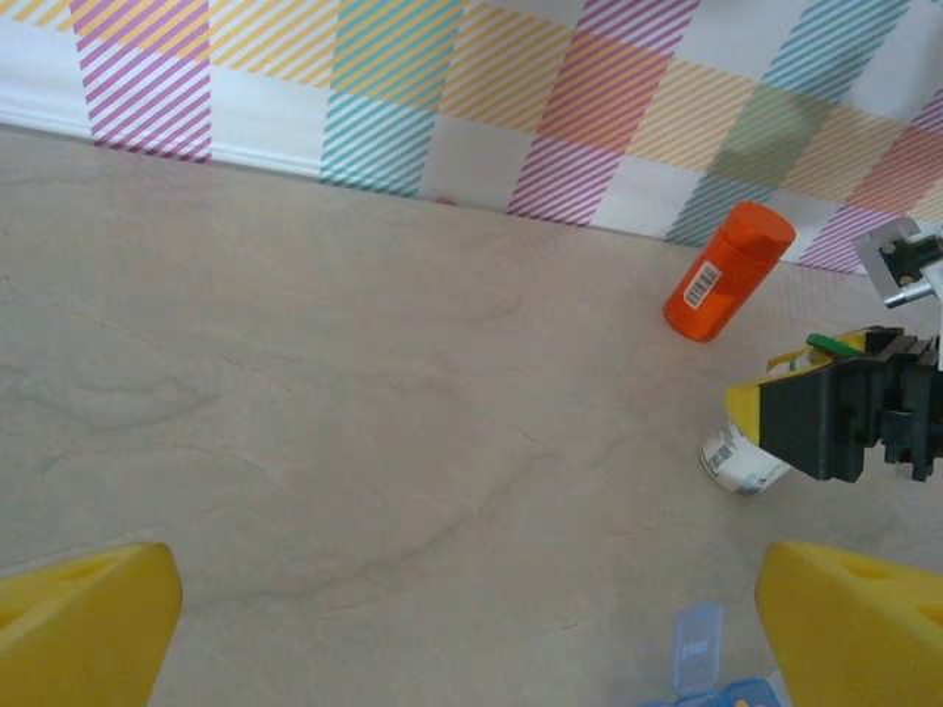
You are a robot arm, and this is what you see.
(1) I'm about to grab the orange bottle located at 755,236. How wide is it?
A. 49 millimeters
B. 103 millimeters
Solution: A
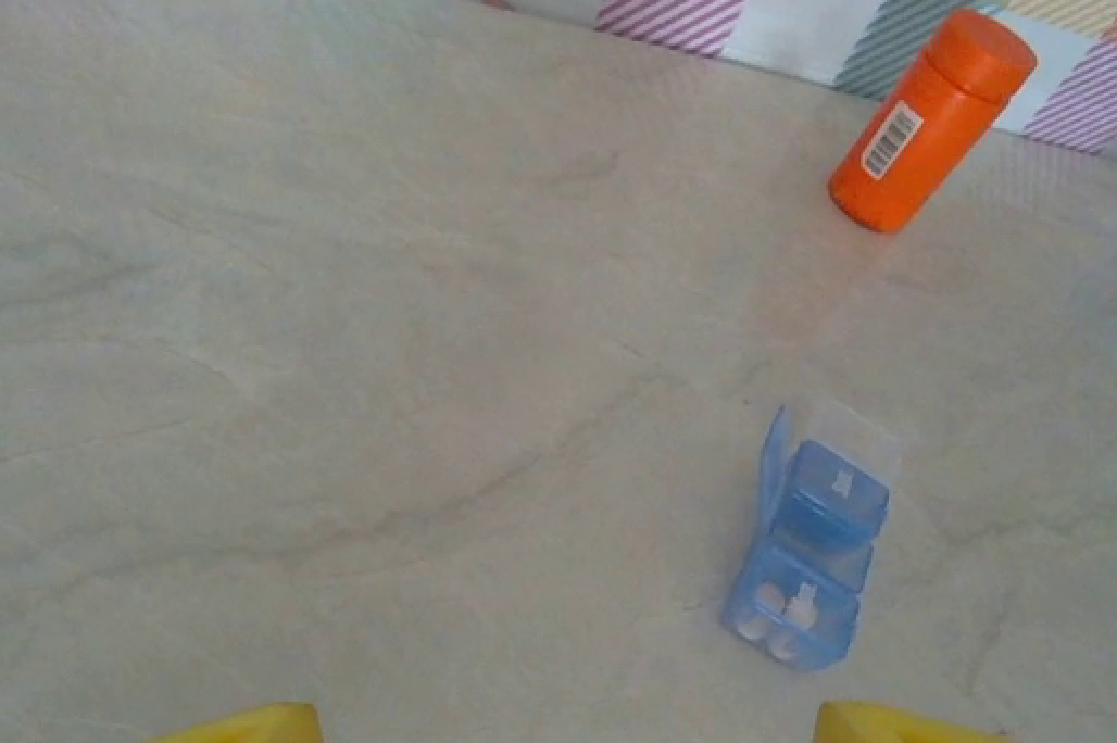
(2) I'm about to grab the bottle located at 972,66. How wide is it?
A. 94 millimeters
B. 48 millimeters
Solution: B
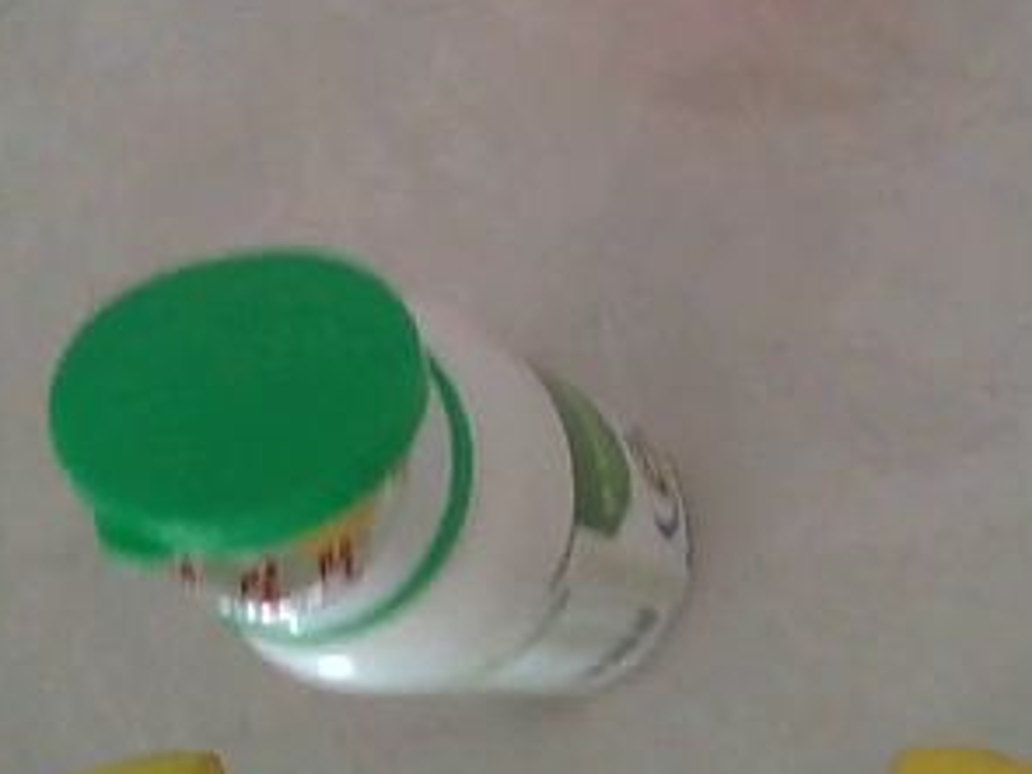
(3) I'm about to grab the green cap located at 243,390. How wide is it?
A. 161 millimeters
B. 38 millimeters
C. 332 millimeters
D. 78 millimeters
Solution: B
